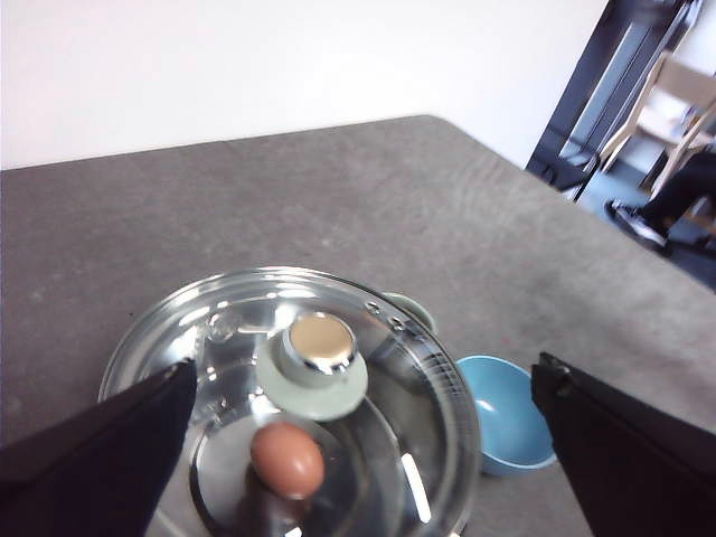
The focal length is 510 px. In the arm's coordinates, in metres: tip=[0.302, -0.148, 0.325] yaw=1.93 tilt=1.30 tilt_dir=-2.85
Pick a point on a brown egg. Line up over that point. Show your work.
Brown egg: at (286, 459)
Spot straight below the gripper: below the picture
Error right in the picture ≈ -0.004 m
Error up in the picture ≈ 0.117 m
Picture right, in the arm's axes = (cos(yaw), sin(yaw)) = (cos(1.93), sin(1.93)) = (-0.352, 0.936)
Picture up, in the arm's axes = (-sin(yaw), cos(yaw)) = (-0.936, -0.352)
Move = error right × picture right + error up × picture up = -0.004 × (-0.352, 0.936) + 0.117 × (-0.936, -0.352) = (-0.108, -0.045) m
New position = tip + move = (0.302, -0.148) + (-0.108, -0.045) = (0.194, -0.193) m
Length of the move = √((-0.108)² + (-0.045)²) = 0.117 m
Lined up already (within 0.02 m)? 0.117 ≥ 0.02, so no
